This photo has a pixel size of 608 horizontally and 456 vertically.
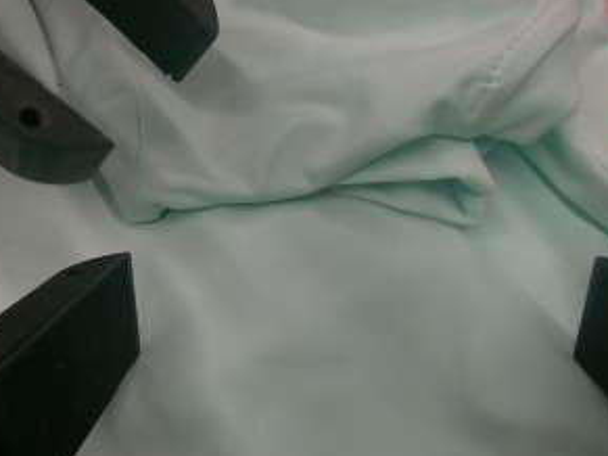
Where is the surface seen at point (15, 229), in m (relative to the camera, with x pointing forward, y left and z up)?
(0.098, 0.062, 0.000)

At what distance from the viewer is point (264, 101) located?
0.12 m

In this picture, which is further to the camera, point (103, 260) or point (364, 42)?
point (364, 42)

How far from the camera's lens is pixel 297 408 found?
3.46 inches

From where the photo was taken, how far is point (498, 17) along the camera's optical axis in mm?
101

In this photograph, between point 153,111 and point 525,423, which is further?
point 153,111

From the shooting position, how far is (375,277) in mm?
99

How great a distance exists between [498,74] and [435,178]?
25 mm

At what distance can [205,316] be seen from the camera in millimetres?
96

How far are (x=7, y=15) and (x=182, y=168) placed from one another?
7.0cm

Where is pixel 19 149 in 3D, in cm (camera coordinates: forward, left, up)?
(7.1, 4.4, 1.2)

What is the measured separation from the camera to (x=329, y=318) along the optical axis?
9.5cm

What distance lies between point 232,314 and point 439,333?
0.04 m

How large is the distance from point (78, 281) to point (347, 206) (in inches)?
2.33

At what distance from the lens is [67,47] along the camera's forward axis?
12.1cm

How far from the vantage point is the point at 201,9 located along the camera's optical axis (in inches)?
3.60

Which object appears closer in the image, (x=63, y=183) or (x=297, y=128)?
(x=63, y=183)

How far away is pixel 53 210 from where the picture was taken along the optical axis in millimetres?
112

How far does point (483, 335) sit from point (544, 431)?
0.02 meters

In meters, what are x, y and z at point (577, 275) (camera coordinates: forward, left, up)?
(0.101, -0.062, -0.011)
